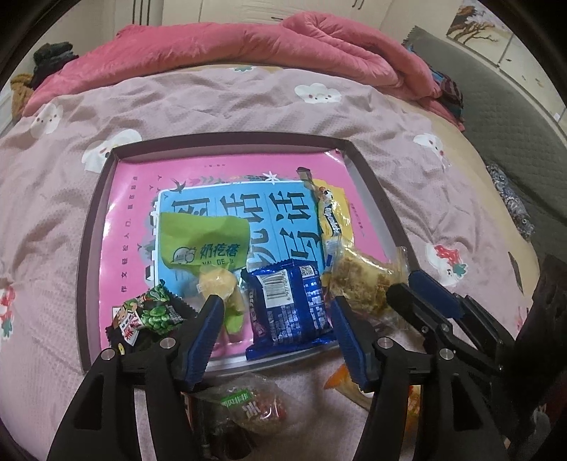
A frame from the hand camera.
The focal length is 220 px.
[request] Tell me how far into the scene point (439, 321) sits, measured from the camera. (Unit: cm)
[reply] Its depth is about 10.5 centimetres.
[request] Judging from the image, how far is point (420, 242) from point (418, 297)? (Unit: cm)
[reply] Roughly 16.2 centimetres in a straight line.
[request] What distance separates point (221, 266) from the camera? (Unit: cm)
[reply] About 16.1 centimetres.
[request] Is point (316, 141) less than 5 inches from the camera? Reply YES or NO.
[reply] NO
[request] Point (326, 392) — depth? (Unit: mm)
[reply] Roughly 147 millimetres from the viewpoint.
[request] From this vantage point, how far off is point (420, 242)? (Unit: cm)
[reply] It's roughly 24.8 centimetres from the lens.
